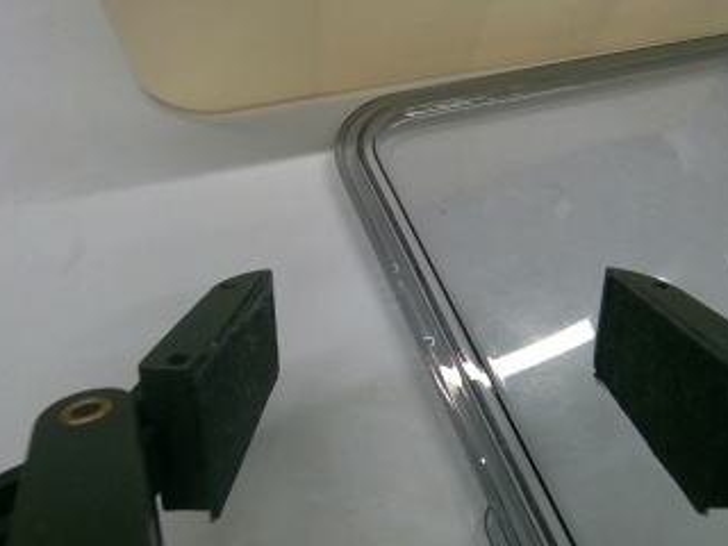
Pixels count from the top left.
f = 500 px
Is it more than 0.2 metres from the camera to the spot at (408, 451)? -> no
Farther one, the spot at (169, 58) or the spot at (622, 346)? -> the spot at (169, 58)
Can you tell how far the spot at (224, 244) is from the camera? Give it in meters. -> 0.140 metres
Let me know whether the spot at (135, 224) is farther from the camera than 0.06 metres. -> yes
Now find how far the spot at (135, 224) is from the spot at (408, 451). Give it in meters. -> 0.097 metres
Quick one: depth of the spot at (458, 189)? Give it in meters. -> 0.156 metres
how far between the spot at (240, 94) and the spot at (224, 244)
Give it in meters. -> 0.052 metres
